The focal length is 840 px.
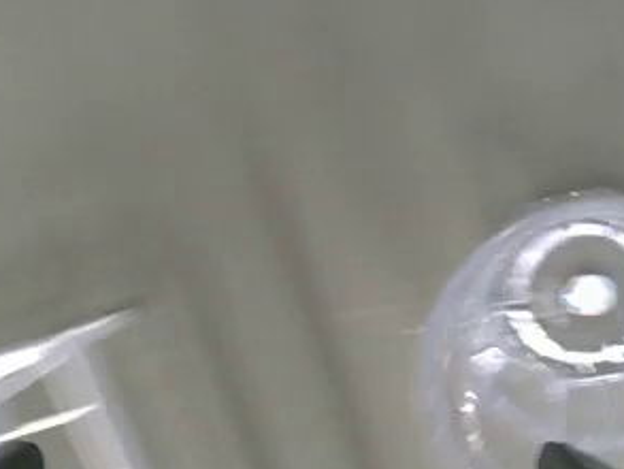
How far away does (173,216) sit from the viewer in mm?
300

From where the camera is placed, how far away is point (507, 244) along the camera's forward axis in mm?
272

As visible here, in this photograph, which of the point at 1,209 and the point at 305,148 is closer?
the point at 305,148

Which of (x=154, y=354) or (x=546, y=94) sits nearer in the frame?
(x=546, y=94)

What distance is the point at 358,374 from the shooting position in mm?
293

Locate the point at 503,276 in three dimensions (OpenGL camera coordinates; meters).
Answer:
(0.063, -0.014, -0.274)

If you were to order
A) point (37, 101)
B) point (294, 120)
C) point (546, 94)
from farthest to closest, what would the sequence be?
point (37, 101) → point (294, 120) → point (546, 94)

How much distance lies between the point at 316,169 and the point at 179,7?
6.9cm

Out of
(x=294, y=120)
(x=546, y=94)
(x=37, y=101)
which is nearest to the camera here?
(x=546, y=94)

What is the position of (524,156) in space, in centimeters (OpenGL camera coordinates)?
(6.7, 2.4, -26.7)

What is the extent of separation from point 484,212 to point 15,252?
0.575ft

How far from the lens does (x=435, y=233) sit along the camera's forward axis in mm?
278

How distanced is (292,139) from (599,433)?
0.469 ft

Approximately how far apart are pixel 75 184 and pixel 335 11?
0.11 metres

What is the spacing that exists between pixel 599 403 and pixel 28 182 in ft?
0.71

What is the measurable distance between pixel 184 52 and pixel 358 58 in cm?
5.9

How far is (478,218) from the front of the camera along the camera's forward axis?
274 millimetres

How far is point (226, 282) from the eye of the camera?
0.30 metres

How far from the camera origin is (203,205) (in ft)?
0.97

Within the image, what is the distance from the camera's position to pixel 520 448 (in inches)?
11.15

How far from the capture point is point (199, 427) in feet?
1.03

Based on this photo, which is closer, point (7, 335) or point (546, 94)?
point (546, 94)

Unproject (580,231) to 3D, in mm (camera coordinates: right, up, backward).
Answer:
(85, 1, -266)
